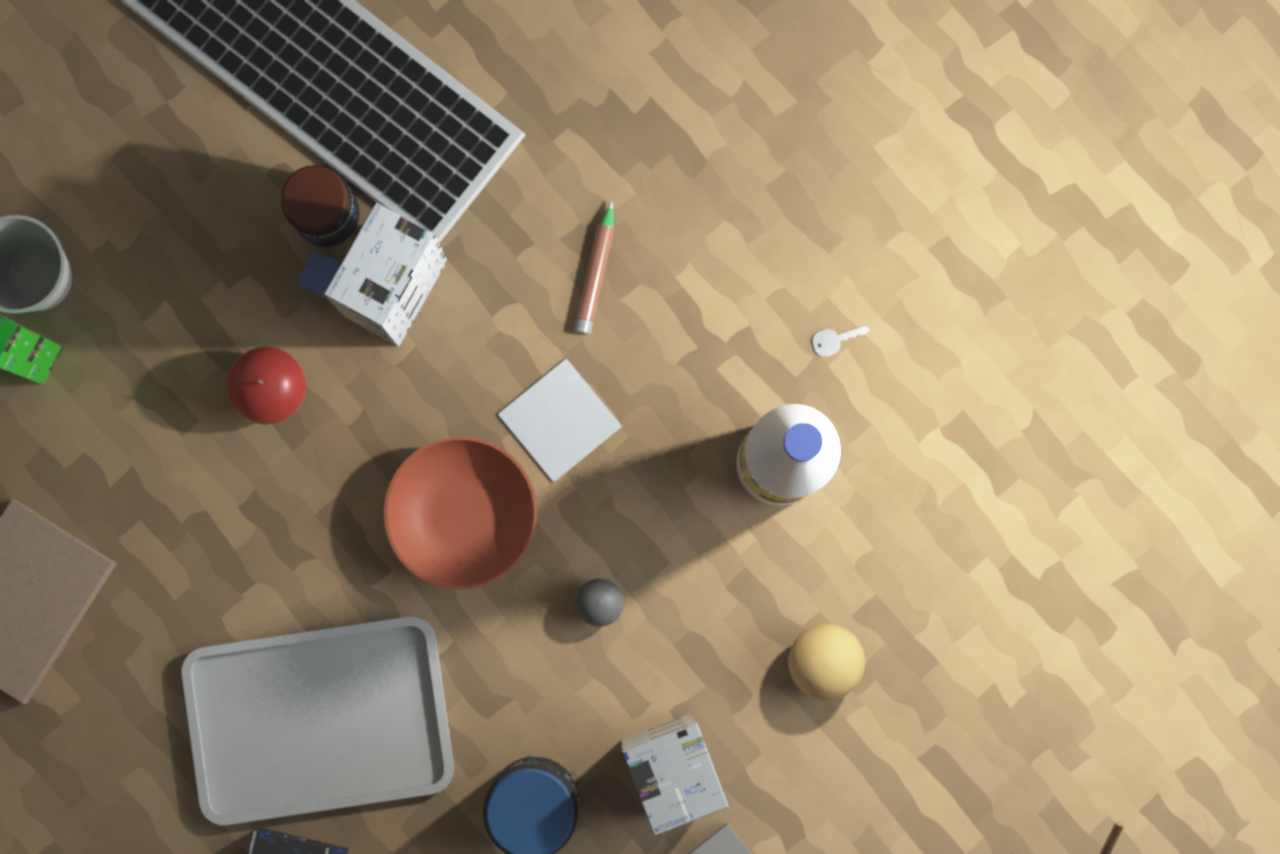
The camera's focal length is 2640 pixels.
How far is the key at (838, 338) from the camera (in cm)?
236.2
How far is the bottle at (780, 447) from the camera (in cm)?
211.8
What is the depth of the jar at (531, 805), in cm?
219.5
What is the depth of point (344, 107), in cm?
236.0
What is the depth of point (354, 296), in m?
2.198
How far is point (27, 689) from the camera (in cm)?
231.5
